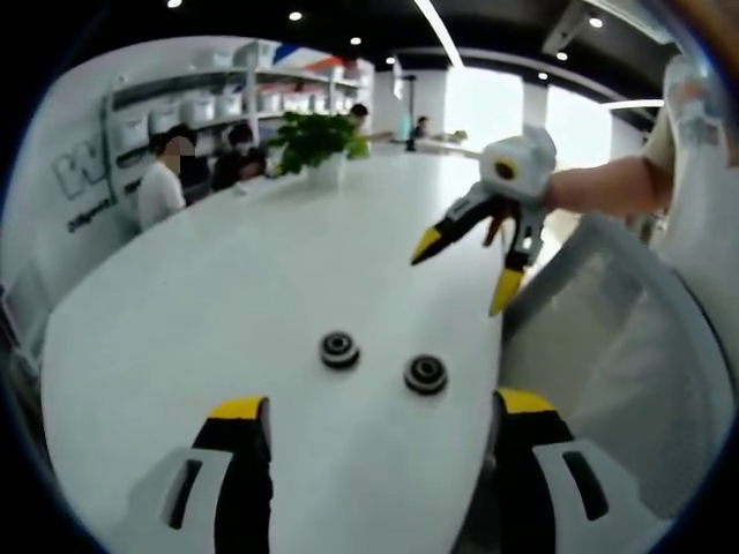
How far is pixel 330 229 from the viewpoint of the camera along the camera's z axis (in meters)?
0.531

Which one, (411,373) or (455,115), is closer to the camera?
(411,373)

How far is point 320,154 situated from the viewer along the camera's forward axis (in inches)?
27.83

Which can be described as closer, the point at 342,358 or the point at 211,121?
the point at 342,358

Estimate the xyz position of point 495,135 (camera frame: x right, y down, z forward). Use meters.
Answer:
(2.499, -3.117, 4.017)

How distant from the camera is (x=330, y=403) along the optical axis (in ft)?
0.700

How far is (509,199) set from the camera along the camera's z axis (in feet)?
0.788

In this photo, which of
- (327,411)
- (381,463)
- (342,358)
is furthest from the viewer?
(342,358)

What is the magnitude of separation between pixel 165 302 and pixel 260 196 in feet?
1.970

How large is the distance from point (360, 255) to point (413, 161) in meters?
1.208

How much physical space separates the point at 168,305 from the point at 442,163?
5.040ft

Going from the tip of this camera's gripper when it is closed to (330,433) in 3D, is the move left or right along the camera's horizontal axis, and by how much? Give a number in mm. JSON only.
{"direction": "left", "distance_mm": 45}

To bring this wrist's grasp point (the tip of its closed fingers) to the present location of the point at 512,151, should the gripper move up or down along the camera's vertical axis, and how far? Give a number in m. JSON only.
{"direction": "up", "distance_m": 0.183}

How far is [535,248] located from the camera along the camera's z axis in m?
0.213

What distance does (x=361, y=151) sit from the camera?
0.780 metres

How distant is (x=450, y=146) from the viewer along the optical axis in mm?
3256

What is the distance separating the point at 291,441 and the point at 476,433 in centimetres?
16.9

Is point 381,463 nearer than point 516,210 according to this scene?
Yes

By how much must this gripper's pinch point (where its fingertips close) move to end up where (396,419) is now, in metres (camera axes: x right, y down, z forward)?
(0.015, 0.066, 0.086)

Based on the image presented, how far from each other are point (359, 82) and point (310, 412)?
478.7cm

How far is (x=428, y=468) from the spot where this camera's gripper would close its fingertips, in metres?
0.114

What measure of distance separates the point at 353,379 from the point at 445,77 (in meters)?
5.896

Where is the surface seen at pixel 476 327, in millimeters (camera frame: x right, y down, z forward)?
(127, 55, 292)

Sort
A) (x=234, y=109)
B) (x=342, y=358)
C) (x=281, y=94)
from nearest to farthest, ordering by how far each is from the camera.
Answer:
(x=342, y=358), (x=234, y=109), (x=281, y=94)

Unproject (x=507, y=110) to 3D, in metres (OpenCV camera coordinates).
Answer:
(2.722, -3.625, 3.613)

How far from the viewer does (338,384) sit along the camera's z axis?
23.1 centimetres

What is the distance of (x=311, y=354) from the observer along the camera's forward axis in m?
0.261
